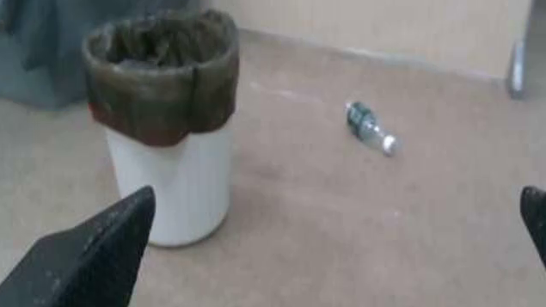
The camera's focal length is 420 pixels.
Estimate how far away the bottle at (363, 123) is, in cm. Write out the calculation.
True size ≈ 16.3 cm
Edges: (345, 105), (393, 153)
Size in the image = √((393 − 345)² + (153 − 105)²) = 68 px
Distance = focal length × true size ÷ size in the image = 420 × 16.3 ÷ 68 = 100.7 cm
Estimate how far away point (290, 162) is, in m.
0.96
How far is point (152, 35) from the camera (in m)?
0.77
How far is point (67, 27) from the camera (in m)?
1.02
